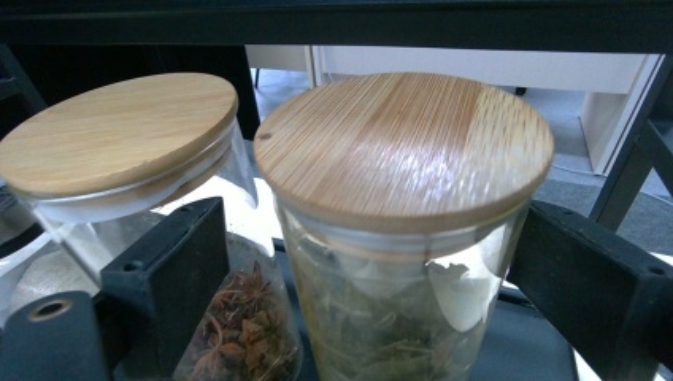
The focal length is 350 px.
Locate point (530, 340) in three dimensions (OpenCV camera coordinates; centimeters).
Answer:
(11.2, 8.7, 19.7)

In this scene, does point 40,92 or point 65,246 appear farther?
point 40,92

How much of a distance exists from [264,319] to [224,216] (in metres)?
0.068

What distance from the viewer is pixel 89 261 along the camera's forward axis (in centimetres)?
10.0

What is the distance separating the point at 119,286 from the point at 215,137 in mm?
49

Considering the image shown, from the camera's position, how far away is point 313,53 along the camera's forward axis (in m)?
1.484

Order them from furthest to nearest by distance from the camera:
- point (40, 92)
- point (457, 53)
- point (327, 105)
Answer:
point (457, 53) → point (40, 92) → point (327, 105)

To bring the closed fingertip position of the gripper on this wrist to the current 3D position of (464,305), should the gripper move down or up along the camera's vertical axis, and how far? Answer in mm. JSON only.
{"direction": "down", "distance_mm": 19}

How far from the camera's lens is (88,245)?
0.099 meters

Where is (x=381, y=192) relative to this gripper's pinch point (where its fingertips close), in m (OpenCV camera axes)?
(0.000, -0.006, -0.048)

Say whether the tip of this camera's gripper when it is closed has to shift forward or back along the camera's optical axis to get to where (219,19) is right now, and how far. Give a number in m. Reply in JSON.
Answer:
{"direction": "forward", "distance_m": 0.054}

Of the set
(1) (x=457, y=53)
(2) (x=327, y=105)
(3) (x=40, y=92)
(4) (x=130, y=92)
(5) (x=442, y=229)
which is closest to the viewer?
(5) (x=442, y=229)

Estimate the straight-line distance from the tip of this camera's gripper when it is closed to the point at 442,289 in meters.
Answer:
0.043

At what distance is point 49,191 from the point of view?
0.083 m

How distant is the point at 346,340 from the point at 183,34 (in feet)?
0.568

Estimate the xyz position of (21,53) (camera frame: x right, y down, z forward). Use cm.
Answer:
(-23.6, -10.3, 25.8)

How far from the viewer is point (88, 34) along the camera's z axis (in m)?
0.198

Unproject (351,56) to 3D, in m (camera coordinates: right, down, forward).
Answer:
(0.066, -0.567, 1.456)

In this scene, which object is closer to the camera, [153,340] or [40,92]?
[153,340]

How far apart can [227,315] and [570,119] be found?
2.028 meters

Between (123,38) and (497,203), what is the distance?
0.218 meters

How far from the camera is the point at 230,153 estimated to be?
108mm

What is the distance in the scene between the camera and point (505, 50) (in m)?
0.133

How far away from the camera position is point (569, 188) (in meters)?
1.306

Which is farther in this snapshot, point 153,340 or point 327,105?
point 327,105

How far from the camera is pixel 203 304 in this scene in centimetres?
8.5

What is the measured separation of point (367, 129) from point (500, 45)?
0.086m
